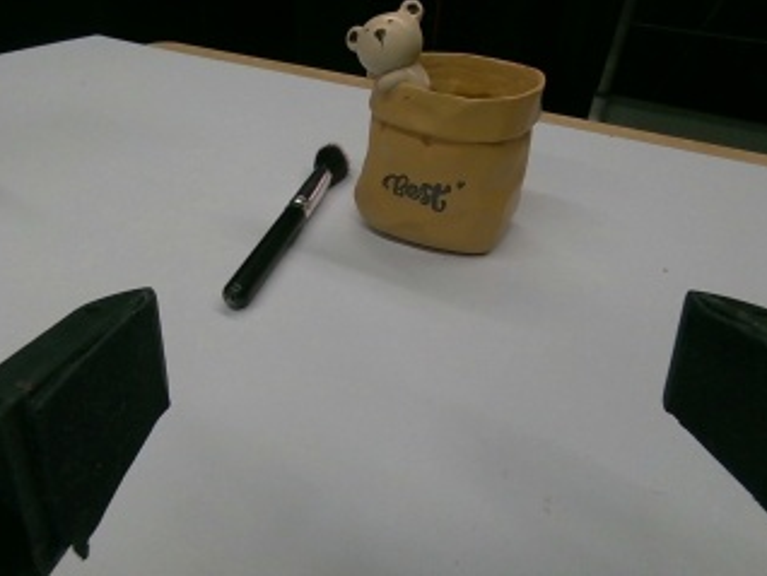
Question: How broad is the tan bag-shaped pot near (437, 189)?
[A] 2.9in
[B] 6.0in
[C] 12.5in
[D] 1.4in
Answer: A

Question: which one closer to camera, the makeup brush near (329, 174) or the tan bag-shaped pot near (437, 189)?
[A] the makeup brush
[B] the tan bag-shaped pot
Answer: B

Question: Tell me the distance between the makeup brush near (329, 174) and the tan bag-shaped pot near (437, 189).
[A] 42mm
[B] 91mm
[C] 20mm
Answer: B

